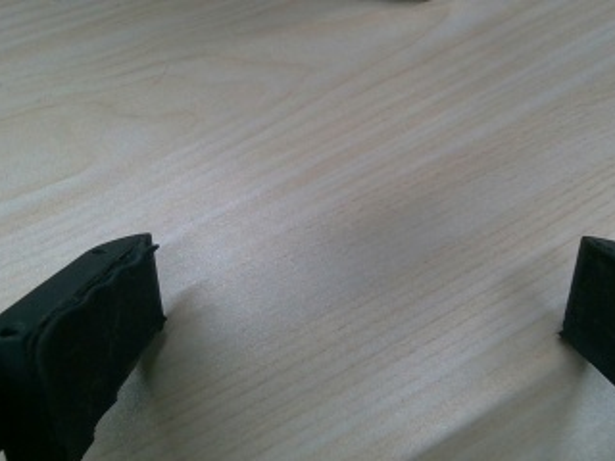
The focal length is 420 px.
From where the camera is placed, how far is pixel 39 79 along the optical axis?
13.6 centimetres

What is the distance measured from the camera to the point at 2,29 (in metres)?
0.146

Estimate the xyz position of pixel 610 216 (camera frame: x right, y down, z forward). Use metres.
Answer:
(0.081, -0.004, 0.108)

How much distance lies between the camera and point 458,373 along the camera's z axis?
92 mm

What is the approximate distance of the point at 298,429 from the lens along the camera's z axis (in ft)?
0.291

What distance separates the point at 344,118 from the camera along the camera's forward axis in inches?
4.89

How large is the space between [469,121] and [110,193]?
105 mm

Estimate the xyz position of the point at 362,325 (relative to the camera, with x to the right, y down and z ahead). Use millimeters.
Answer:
(13, 22, 98)

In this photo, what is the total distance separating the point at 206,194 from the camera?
114mm

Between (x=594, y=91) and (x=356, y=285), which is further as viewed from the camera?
(x=594, y=91)

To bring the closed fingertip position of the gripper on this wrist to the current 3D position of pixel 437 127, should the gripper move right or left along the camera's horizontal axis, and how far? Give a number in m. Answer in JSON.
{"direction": "right", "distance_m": 0.024}

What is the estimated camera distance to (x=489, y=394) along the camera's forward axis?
9.0cm

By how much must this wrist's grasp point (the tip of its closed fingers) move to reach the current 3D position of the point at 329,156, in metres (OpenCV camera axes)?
(-0.009, -0.027, 0.006)

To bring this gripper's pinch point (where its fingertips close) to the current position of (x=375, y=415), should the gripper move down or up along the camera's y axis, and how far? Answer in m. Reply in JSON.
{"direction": "down", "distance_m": 0.034}

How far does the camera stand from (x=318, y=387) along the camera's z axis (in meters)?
0.092

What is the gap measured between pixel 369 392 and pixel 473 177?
0.064 m

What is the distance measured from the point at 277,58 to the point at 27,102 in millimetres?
79

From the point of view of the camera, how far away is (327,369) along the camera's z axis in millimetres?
94

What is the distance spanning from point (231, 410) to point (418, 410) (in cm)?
4.1

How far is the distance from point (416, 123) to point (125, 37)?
102mm

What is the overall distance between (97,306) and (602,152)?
0.133 meters

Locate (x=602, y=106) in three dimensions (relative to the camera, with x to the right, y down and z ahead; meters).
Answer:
(0.091, -0.038, 0.124)

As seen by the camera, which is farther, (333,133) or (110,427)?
(333,133)

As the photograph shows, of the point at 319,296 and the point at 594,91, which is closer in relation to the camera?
the point at 319,296

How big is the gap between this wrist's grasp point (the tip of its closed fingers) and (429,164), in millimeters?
32
